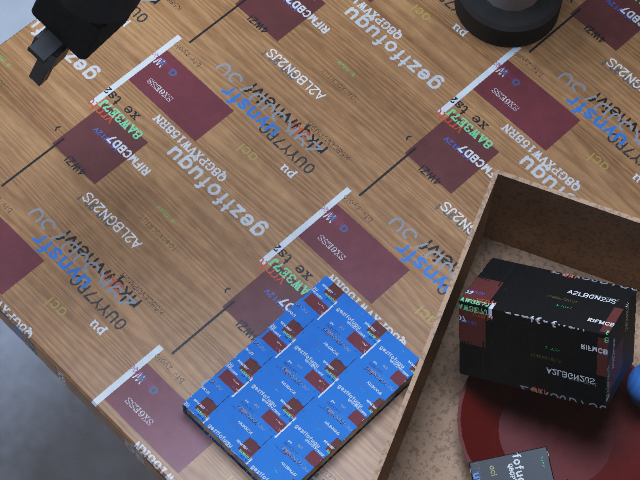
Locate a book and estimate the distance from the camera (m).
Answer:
(303, 387), 1.558 m

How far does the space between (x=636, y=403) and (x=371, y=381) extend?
233mm

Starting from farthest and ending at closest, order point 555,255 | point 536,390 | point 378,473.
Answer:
point 555,255, point 536,390, point 378,473

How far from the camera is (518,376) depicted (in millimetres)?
1509

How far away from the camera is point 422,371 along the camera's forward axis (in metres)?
1.491

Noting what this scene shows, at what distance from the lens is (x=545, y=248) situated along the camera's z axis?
1631mm

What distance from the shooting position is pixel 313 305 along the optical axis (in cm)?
159.7

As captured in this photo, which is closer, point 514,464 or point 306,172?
point 514,464

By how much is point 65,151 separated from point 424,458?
45.8 centimetres

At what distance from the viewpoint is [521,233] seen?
5.329 feet

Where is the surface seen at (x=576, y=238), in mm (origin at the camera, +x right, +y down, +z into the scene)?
(233, -1, 1595)

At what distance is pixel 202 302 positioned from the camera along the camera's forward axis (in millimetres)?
1617

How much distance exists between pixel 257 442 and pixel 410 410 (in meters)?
0.137

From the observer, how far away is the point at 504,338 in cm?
149.5

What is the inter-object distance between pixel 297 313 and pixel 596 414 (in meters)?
0.283

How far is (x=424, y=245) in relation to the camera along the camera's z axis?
1.653 metres

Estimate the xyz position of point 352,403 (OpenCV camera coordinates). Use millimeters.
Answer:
(29, 144, 1553)

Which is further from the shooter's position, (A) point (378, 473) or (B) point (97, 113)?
(B) point (97, 113)
